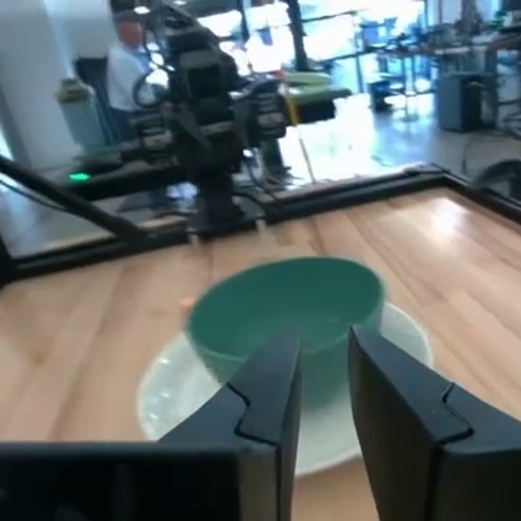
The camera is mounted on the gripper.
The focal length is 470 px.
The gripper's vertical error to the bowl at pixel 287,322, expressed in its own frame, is 6 in down.
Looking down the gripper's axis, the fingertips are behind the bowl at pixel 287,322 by 11 in.
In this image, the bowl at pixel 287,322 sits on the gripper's left.
